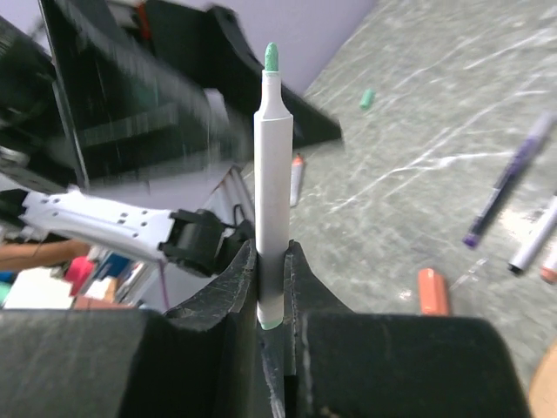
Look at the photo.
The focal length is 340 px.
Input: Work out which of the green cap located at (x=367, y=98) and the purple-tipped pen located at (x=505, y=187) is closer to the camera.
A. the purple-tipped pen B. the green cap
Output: A.
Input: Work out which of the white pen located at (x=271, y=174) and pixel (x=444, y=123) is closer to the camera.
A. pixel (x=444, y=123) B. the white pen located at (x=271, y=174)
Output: B.
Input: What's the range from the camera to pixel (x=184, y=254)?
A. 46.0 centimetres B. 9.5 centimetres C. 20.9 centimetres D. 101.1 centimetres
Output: A.
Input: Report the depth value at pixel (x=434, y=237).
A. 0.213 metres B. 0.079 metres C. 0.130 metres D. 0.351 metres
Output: D.
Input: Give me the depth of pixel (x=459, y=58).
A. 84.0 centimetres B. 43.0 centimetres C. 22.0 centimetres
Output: B.
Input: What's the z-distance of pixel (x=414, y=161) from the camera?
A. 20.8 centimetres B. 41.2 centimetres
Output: B.
